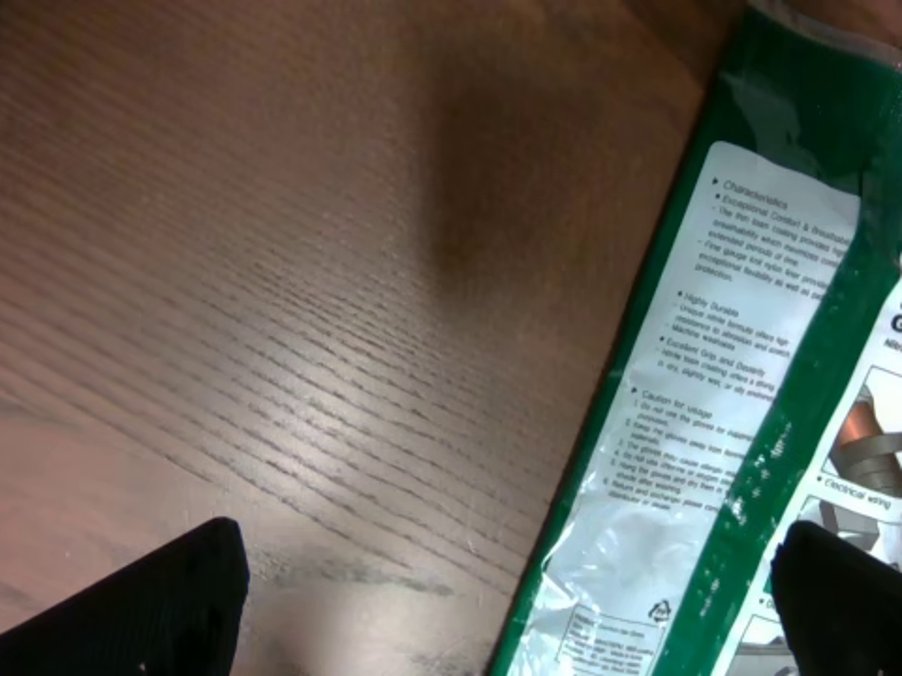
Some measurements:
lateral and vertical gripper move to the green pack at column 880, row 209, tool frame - Right: 11.7 centimeters, up: 2.5 centimeters
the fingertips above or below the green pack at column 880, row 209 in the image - Below
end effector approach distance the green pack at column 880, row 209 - 11.6 centimeters
